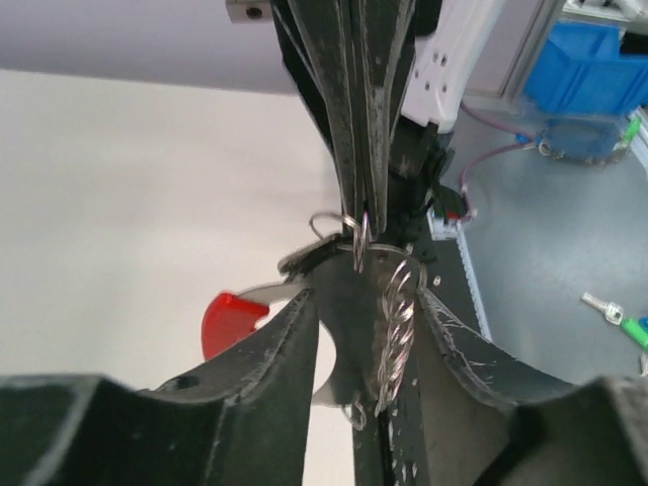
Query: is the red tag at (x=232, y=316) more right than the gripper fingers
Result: no
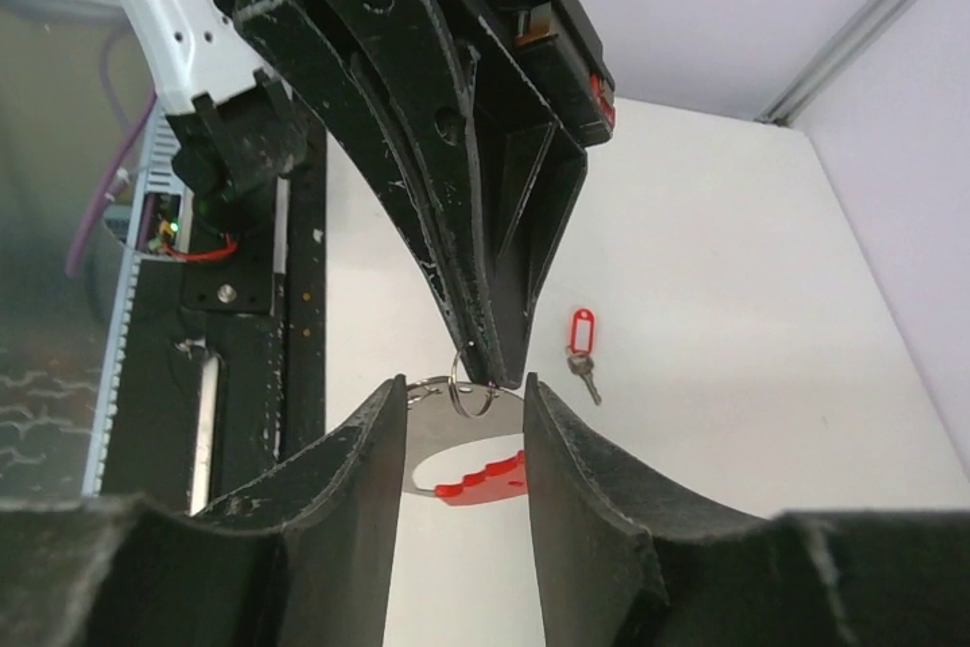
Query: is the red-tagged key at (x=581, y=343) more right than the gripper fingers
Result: yes
